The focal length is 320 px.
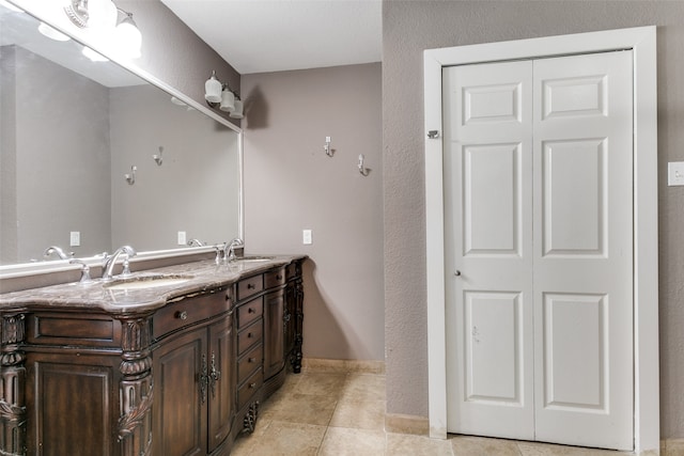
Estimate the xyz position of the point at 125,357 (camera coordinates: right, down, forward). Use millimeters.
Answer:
(-689, 412, 1028)

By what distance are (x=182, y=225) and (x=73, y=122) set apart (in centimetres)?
85

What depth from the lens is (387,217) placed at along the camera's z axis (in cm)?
184

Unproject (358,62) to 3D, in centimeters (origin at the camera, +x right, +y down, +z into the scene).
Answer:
(14, -136, 266)

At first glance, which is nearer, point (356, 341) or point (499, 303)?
point (499, 303)

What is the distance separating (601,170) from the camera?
1655 mm

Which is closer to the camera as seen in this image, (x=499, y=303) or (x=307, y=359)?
(x=499, y=303)

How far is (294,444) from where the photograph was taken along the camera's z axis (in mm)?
1723

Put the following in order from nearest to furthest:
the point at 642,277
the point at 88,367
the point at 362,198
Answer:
the point at 88,367, the point at 642,277, the point at 362,198

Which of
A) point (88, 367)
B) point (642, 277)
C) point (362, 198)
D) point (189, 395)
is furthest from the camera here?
point (362, 198)

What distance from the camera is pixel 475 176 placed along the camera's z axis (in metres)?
1.76

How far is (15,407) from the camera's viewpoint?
1.06 metres

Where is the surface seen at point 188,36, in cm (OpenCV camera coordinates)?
(-103, -129, 218)

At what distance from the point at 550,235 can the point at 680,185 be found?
2.09 feet

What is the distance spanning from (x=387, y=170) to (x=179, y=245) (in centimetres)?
143

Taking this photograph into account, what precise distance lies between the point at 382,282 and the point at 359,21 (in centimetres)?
190

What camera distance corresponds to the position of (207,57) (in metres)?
2.38

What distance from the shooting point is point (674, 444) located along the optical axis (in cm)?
160

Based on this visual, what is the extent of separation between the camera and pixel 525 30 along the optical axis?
1700 mm

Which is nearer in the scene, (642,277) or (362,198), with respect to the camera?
(642,277)

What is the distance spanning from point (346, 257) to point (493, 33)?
5.85ft

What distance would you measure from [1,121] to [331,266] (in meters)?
2.05

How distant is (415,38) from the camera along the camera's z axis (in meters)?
1.78
